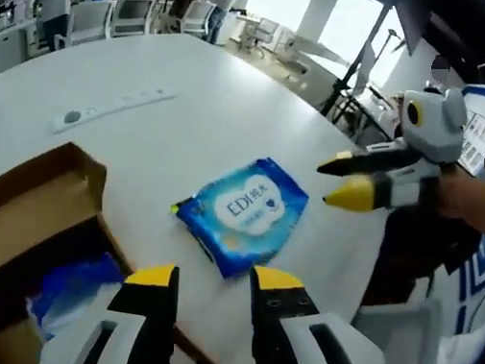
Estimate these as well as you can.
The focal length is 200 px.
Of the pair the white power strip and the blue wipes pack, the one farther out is the white power strip.
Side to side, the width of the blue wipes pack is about 11.9 cm.
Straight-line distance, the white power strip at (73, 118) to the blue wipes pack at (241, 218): 36.6 cm.
